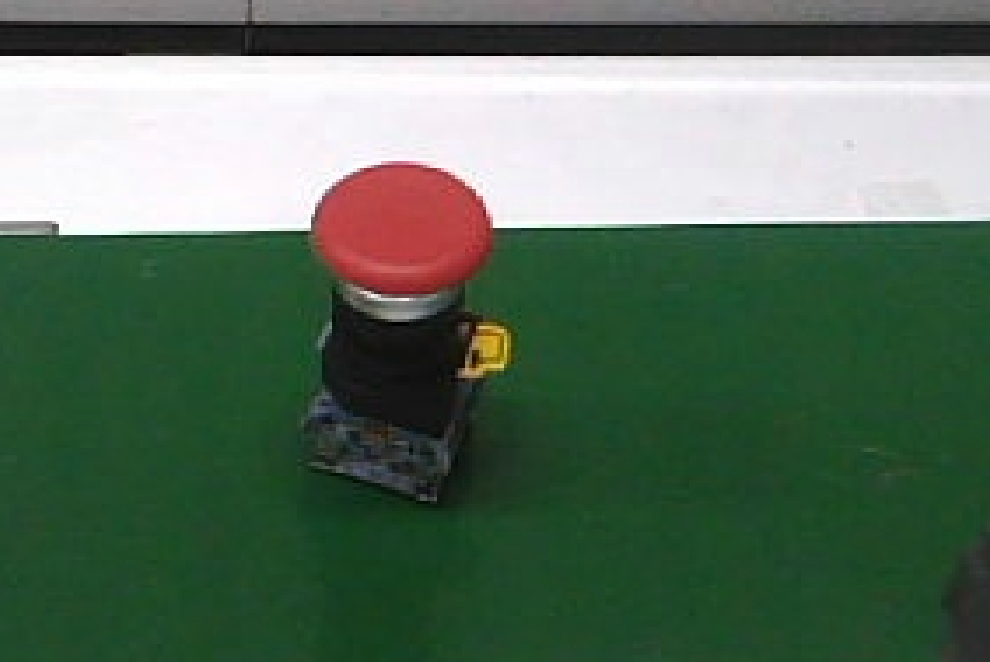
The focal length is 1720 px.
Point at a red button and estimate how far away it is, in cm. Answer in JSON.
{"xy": [400, 229], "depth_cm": 36.5}
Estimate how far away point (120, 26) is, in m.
0.64
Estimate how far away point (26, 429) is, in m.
0.41
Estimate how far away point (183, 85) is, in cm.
62.7
